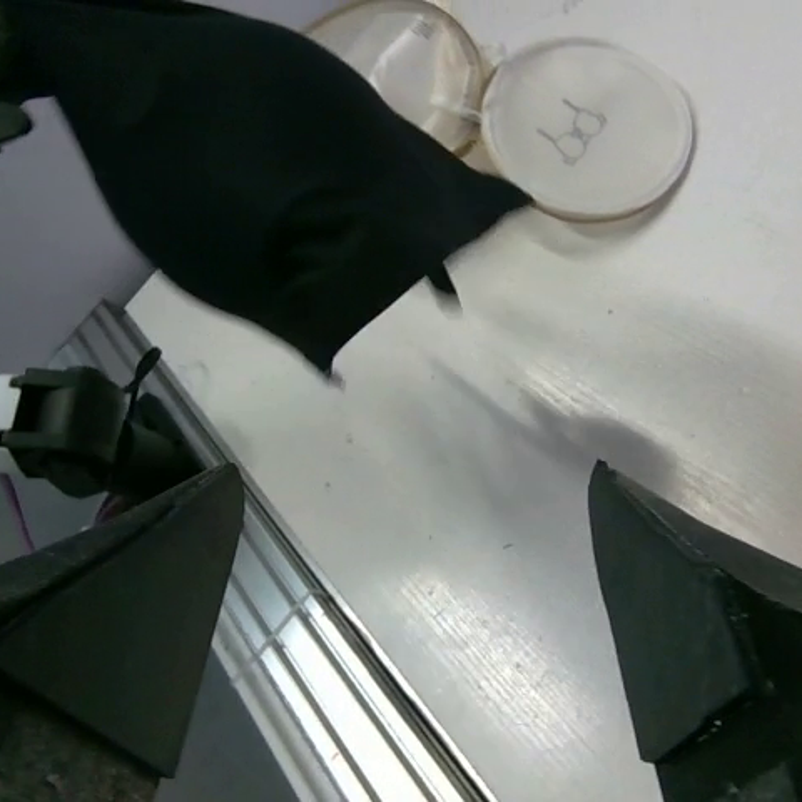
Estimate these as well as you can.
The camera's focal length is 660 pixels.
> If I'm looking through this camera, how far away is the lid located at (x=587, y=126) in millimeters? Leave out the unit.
509
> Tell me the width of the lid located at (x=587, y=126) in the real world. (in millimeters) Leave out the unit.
156
